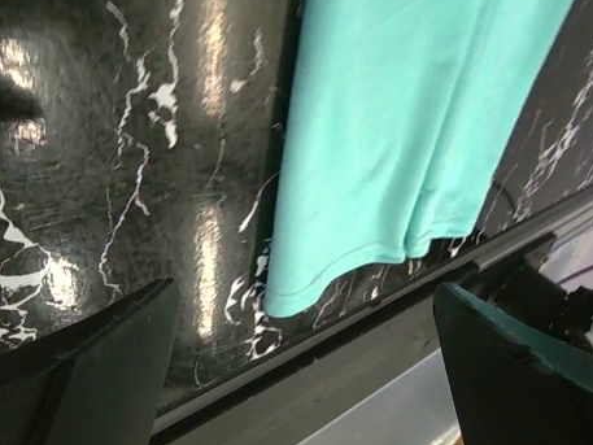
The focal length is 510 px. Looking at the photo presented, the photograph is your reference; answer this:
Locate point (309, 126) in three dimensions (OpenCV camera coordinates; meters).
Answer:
(0.006, -0.043, 0.230)

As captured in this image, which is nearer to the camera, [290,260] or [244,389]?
[290,260]

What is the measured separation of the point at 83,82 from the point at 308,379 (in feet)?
1.002

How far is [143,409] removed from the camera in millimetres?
118

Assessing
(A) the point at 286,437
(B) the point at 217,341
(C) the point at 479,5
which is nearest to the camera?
(C) the point at 479,5

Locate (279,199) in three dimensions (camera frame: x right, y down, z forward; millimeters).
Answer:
(-8, -11, 252)

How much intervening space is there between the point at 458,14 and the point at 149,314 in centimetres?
21.8

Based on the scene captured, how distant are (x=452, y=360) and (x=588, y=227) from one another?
2.346 feet

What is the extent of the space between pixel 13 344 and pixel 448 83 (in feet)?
0.807

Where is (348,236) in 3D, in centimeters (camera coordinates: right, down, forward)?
(3.2, 0.9, 31.3)

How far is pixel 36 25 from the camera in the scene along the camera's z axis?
0.492 feet

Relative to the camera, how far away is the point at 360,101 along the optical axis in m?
0.246

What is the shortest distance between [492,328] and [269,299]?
194 mm

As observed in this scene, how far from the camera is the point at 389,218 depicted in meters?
0.321

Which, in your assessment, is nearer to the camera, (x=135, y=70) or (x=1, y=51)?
(x=1, y=51)

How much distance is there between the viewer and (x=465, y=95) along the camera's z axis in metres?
0.298

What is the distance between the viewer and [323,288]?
315mm

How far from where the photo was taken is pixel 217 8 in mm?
182

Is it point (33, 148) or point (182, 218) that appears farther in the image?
point (182, 218)

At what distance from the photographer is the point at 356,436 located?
574 mm

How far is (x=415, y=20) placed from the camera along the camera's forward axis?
0.239 m

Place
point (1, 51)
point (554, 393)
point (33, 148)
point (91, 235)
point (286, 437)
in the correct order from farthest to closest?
point (286, 437) > point (91, 235) > point (33, 148) > point (1, 51) > point (554, 393)
